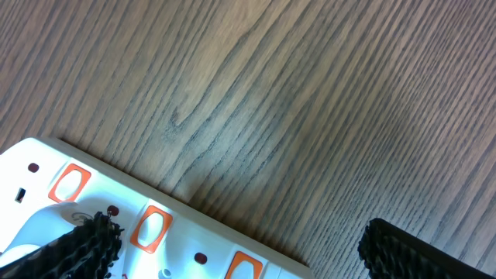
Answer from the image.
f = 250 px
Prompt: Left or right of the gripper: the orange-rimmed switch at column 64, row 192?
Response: Left

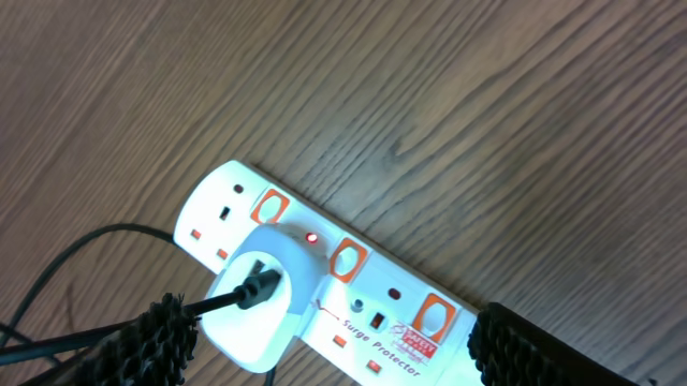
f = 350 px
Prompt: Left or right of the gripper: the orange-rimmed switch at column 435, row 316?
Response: Right

